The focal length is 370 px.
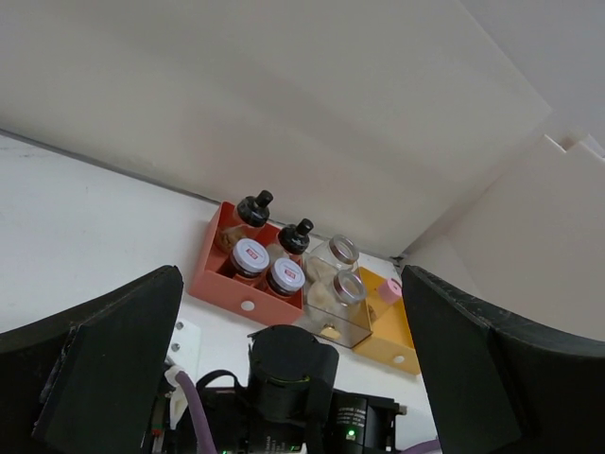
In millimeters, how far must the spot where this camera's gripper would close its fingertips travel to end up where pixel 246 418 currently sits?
210

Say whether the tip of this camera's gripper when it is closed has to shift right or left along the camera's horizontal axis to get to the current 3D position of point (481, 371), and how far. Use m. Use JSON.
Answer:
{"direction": "right", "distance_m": 0.046}

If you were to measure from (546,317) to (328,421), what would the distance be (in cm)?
71.7

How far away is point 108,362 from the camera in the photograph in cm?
9.6

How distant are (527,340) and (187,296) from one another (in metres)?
0.569

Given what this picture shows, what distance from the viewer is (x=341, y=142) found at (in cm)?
77.8

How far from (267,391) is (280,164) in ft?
1.883

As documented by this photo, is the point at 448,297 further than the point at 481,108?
No

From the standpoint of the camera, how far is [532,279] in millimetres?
861

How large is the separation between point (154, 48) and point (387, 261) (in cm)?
78.8

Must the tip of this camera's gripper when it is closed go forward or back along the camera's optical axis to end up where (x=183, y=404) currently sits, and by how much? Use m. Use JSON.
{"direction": "forward", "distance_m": 0.140}

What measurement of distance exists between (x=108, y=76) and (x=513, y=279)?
948 millimetres

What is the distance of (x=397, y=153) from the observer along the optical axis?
84.0cm

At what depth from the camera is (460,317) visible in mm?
94

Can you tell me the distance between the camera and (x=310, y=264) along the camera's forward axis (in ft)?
2.555

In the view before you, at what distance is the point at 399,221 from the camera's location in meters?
1.024

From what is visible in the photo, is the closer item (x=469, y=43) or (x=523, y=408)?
(x=523, y=408)

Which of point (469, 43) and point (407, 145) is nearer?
point (469, 43)

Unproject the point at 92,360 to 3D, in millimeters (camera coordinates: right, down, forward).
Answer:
(-52, 31, 89)

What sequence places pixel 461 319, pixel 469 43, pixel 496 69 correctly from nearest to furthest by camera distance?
1. pixel 461 319
2. pixel 469 43
3. pixel 496 69

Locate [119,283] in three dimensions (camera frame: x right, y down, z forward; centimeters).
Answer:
(-26.7, 7.3, 52.9)

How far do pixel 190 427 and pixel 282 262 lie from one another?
1.163 ft

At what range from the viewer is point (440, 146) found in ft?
2.809

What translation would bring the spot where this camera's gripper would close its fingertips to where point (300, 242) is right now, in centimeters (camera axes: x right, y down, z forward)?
(-0.3, 0.2, 52.3)

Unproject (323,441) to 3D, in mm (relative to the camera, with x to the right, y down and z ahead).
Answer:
(16, 175, 307)

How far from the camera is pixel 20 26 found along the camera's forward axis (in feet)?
1.640

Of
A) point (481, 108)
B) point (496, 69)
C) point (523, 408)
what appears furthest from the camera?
point (481, 108)
